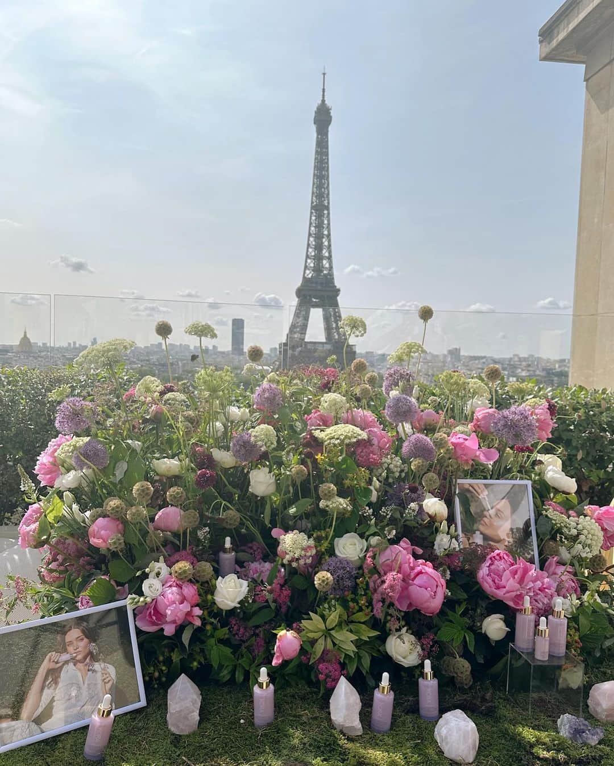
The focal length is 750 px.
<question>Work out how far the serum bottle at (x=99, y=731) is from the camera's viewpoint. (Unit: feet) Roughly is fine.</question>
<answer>4 feet.</answer>
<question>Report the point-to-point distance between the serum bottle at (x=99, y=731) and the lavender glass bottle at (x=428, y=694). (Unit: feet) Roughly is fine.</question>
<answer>2 feet.</answer>
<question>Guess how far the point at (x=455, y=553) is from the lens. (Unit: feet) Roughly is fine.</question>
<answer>5 feet.</answer>
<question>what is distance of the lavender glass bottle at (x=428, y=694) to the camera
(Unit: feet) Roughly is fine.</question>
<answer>4 feet.</answer>
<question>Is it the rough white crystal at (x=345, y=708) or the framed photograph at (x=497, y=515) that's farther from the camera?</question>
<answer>The framed photograph.</answer>
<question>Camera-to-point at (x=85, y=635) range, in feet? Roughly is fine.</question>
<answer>4 feet.</answer>
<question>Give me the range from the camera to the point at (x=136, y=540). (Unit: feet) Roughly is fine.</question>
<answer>5 feet.</answer>
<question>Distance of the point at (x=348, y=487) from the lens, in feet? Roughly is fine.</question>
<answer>5 feet.</answer>
